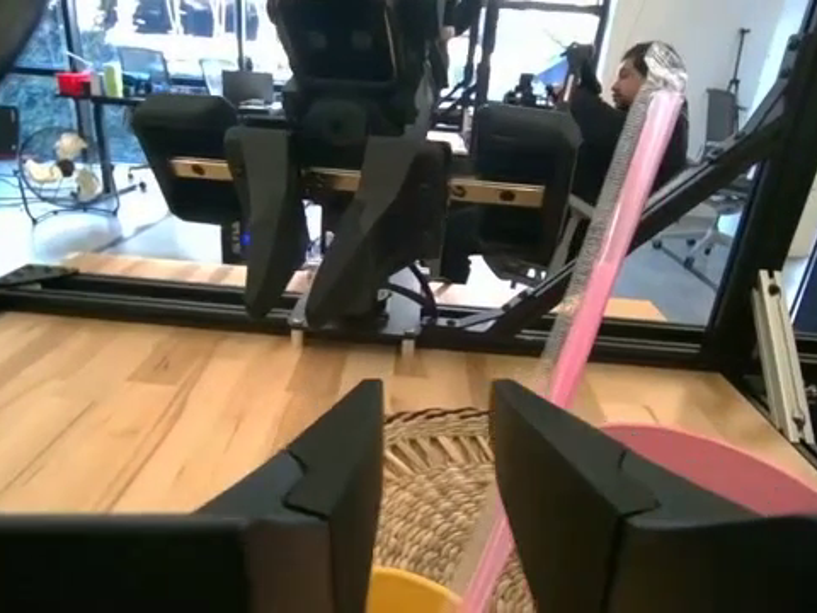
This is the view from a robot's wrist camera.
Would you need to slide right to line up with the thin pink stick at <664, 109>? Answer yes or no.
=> Yes.
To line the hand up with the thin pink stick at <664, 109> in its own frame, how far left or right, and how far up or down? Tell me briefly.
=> Move the gripper 5.6 cm right and 5.6 cm up.
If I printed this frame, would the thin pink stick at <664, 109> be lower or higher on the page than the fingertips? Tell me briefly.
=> In the frame, the thin pink stick at <664, 109> appears higher than the fingertips.
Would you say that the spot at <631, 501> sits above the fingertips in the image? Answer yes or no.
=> No.
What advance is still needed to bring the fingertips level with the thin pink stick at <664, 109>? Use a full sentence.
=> Along the tool axis, the thin pink stick at <664, 109> sits beyond the tool tip by 4.5 cm.
